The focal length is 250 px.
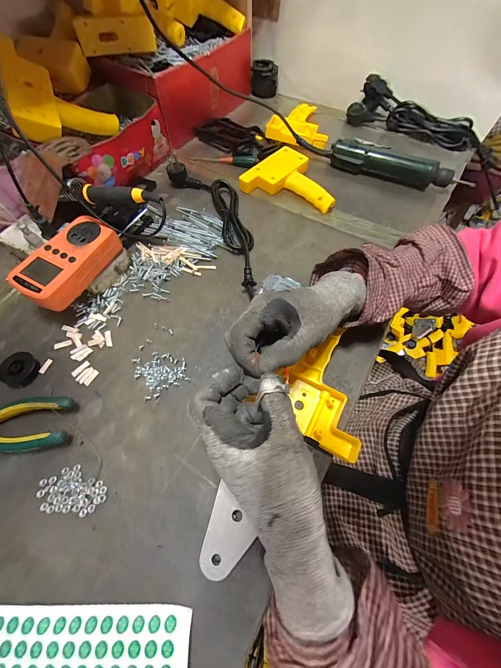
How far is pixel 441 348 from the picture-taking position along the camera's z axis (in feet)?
3.264

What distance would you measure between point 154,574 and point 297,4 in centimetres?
85.2

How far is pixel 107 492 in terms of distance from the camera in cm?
25.6

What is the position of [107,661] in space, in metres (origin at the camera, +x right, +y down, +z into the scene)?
(-0.110, 0.252, 0.195)

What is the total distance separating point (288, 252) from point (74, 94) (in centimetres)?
49.0

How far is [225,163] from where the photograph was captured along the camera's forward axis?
1.647 ft

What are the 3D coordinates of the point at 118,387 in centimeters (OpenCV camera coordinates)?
(-15.8, 6.4, 30.5)

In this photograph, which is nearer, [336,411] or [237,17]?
[336,411]

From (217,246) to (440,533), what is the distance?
1.398 feet

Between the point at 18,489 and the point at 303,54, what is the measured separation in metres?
0.867

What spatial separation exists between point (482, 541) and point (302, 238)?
0.389 meters

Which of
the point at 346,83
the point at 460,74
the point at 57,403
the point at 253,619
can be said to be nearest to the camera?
the point at 253,619

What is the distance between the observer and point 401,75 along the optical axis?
573 mm

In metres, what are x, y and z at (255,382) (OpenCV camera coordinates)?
(0.004, 0.043, 0.229)

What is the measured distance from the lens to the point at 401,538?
0.315 meters

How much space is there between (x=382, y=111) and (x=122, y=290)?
64.8 cm

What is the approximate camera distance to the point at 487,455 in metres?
0.207

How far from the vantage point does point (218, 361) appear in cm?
31.9

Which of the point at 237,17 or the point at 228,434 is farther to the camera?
the point at 237,17

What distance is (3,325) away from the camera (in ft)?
1.130

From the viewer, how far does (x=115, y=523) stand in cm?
24.5

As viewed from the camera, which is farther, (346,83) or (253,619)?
(346,83)

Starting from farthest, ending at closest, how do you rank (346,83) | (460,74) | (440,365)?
(440,365)
(346,83)
(460,74)
